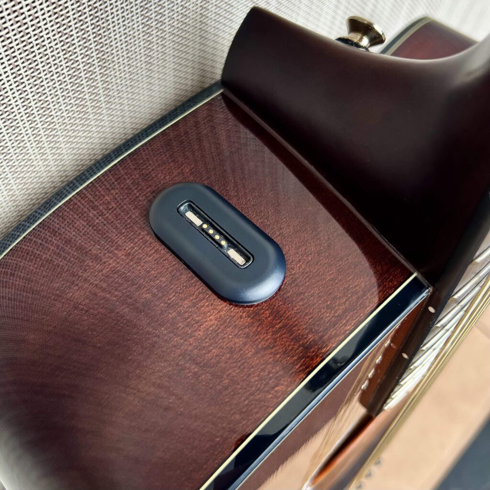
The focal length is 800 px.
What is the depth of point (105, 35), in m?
0.263
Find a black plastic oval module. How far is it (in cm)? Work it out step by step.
Position in the image: (218, 243)
Endpoints: (159, 194), (276, 291)
Size in pixels = √((276 − 159)² + (291 − 194)²) = 152 px
Real size ≈ 4.9 cm
Depth = focal length × real size / size in pixels = 800 × 4.9 / 152 = 25.8 cm
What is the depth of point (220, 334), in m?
0.250
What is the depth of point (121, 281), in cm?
25.8
